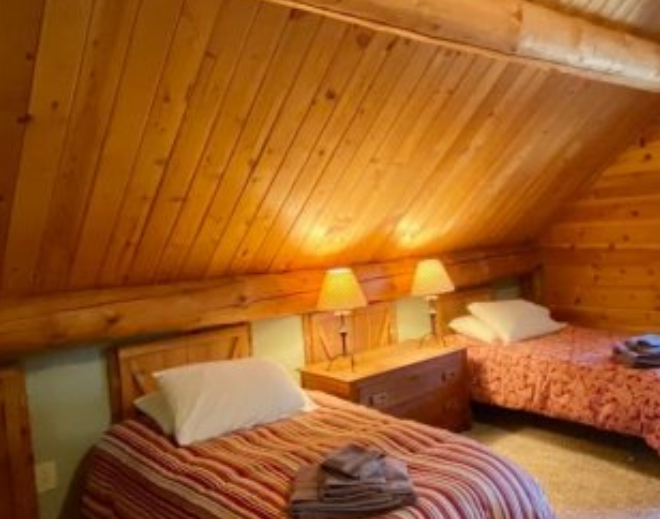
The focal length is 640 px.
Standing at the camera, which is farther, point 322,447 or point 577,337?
point 577,337

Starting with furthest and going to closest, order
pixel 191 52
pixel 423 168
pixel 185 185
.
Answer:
pixel 423 168 → pixel 185 185 → pixel 191 52

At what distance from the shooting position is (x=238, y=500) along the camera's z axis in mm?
2056

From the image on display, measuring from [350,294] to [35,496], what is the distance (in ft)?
5.41

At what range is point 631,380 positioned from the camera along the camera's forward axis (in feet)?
10.1

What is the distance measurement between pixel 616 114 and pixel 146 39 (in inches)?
119

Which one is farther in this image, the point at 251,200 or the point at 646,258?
the point at 646,258

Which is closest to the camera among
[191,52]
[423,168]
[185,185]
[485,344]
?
[191,52]

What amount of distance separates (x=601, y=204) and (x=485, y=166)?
1.44m

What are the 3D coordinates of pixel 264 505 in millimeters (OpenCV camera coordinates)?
(-188, 764, 2001)

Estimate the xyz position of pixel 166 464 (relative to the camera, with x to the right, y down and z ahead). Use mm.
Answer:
(-589, 766, 2452)

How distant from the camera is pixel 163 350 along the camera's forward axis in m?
3.13

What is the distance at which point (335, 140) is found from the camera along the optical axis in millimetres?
2844

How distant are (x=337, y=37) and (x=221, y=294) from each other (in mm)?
1428

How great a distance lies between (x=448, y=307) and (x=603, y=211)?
138cm

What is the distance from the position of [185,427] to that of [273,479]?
594mm

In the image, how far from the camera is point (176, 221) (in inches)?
110

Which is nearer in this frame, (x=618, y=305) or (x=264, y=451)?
(x=264, y=451)

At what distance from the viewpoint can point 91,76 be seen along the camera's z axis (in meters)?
2.10

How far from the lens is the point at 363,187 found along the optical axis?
10.6ft

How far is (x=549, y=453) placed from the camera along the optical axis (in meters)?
3.31

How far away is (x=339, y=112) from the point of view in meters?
2.71

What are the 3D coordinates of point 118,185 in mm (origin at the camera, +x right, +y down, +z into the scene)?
(-760, -270, 2495)
